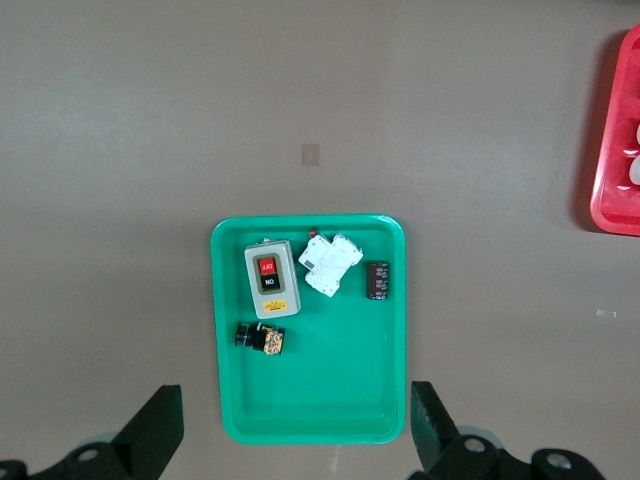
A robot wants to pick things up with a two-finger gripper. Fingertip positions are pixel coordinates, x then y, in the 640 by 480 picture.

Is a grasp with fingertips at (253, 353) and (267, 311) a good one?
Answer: No

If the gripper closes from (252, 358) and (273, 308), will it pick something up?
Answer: No

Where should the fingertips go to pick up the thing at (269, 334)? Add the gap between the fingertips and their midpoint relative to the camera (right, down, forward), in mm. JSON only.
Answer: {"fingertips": [[245, 312], [280, 362]], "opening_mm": 89, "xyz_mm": [-87, 134, 556]}

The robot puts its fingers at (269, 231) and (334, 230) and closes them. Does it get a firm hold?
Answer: No

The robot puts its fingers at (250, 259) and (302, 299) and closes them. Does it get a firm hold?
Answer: No

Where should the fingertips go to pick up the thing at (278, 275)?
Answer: [[245, 284], [308, 274]]

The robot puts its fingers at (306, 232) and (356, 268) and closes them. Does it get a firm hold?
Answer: Yes

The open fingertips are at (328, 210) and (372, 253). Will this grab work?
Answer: No

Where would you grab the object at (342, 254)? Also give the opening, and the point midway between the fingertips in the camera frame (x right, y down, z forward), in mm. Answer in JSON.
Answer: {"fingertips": [[309, 229], [343, 284]], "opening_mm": 90, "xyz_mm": [5, 18, 536]}

